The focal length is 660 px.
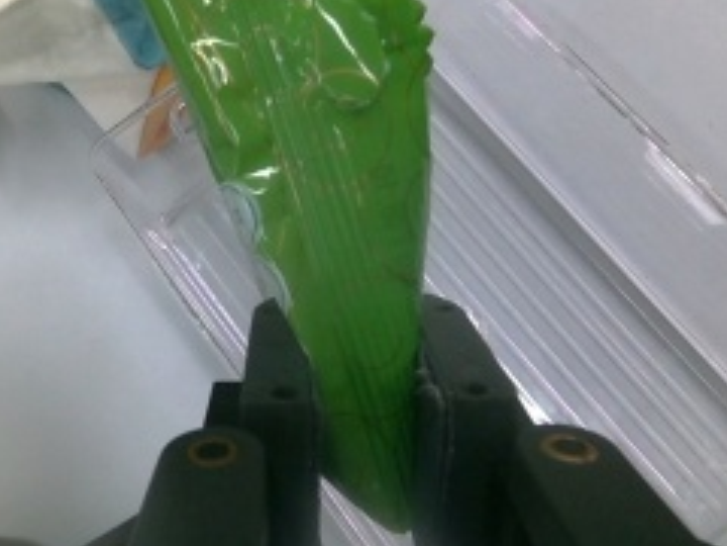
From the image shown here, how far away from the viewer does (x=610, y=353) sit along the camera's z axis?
0.948 feet

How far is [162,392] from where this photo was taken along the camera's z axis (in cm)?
28.4

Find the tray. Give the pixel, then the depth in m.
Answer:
[637,292], 0.295 m

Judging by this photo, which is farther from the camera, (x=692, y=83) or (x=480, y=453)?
(x=692, y=83)

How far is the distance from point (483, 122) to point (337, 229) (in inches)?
9.55

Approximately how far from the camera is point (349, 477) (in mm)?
90

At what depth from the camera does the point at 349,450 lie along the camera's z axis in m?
0.090

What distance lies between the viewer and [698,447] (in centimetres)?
27.9

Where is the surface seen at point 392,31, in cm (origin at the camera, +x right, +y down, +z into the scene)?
(0.3, -3.1, 8.6)

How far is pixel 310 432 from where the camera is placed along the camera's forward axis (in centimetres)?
7.7

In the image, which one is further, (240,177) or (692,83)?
(692,83)

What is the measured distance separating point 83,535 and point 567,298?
234 millimetres

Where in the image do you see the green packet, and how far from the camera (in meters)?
(331, 138), 0.086 meters

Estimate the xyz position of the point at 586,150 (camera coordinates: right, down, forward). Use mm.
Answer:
(99, -55, 309)

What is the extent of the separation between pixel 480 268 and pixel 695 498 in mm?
126

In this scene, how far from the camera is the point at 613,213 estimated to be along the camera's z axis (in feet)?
0.992

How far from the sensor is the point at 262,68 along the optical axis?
0.277 ft

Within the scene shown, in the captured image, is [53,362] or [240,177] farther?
[53,362]

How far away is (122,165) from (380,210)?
25.6cm
